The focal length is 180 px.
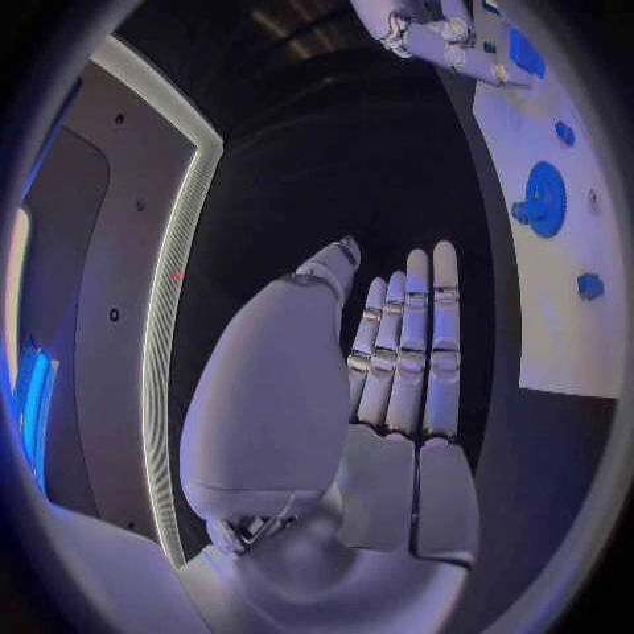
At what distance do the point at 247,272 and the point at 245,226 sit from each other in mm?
217

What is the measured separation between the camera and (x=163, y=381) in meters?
0.93

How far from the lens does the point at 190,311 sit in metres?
0.92

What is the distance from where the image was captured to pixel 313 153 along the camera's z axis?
70.8 centimetres

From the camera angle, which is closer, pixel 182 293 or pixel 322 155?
pixel 322 155

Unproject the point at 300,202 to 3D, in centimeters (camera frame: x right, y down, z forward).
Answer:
(-7.9, -37.9, 68.9)

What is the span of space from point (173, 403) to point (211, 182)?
4.257 feet

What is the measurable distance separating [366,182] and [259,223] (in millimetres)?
492

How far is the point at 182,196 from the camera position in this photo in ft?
3.24

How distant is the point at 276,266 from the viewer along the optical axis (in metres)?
0.69

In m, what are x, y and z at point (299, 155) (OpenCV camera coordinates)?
(-0.099, -0.632, 0.743)

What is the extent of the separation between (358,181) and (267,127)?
32.64 inches

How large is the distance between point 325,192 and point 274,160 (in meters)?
0.42

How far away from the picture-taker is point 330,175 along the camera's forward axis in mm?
648

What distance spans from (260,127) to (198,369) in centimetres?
129.6

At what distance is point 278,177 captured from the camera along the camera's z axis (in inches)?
30.34

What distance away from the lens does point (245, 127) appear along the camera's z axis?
1030 millimetres

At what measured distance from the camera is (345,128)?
65.5cm

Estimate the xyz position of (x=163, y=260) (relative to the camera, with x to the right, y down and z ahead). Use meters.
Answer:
(-1.072, -0.308, 0.934)

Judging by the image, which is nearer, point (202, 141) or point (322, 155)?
point (322, 155)

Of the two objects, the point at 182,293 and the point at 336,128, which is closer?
the point at 336,128
